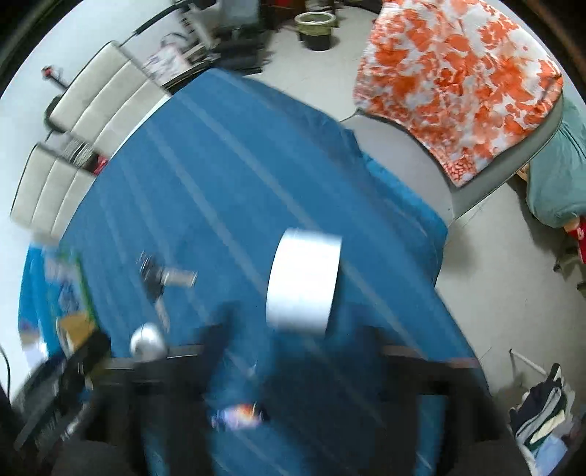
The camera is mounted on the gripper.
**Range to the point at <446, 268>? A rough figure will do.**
0.79 meters

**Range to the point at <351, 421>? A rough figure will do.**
0.16 meters

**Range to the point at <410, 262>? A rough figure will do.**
0.17 meters

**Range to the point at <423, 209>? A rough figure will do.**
0.43 meters

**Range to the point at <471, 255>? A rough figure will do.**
0.77 meters

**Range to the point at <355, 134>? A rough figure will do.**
0.50 meters

